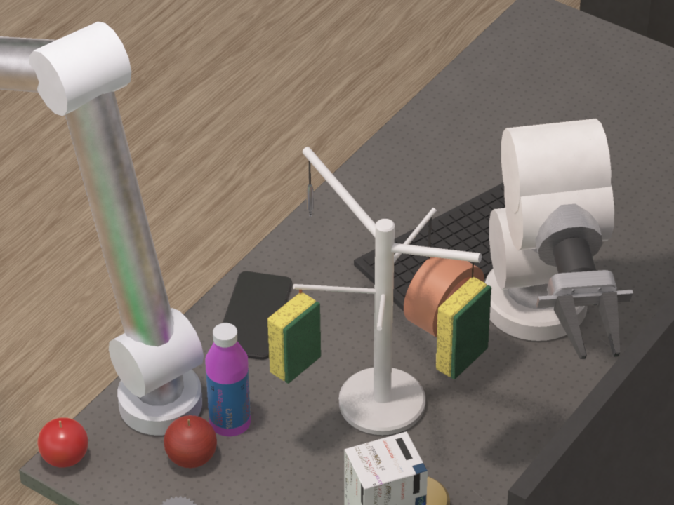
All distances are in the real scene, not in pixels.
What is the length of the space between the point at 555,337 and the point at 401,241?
10.62 inches

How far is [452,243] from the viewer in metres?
2.994

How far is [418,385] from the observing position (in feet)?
9.195

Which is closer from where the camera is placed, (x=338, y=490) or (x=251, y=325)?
(x=338, y=490)

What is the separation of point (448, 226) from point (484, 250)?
0.067 meters

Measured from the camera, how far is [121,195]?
257.9cm

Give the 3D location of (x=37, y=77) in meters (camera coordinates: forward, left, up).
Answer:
(2.523, 0.352, 0.206)

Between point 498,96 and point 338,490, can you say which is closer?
point 338,490

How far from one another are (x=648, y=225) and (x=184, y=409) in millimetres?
742

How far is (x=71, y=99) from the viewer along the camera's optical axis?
2484 mm

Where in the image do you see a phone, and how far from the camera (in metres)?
(255,309), 2.913 metres

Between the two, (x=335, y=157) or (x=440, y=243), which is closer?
(x=440, y=243)

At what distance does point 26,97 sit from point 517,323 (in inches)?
68.12

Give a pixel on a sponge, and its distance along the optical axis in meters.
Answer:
(463, 327), 2.557 meters

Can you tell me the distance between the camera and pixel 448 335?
2559 mm

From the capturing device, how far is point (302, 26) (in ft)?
14.672

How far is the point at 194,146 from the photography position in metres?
4.195

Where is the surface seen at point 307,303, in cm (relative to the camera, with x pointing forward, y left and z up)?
(260.7, 3.5, -6.2)

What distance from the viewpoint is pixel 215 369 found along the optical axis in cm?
267.9
